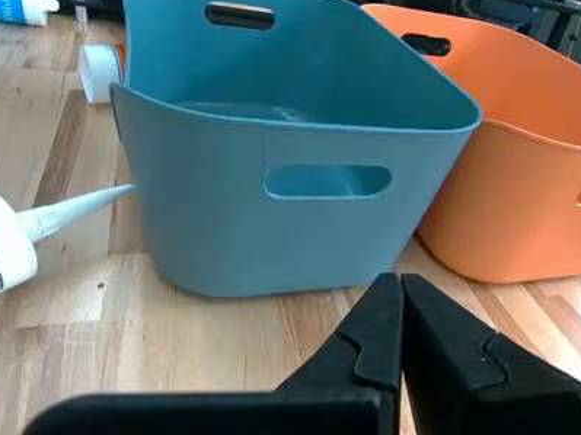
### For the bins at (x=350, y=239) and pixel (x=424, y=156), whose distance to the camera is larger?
bins at (x=350, y=239)

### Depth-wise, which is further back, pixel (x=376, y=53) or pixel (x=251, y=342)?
pixel (x=376, y=53)

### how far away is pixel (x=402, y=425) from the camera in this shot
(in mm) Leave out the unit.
219

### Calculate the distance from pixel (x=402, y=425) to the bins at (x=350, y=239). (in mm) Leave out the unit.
94

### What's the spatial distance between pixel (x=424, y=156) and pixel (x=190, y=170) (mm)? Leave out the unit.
104

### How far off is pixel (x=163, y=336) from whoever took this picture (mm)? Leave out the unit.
250

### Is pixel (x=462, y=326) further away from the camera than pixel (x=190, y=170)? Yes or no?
no

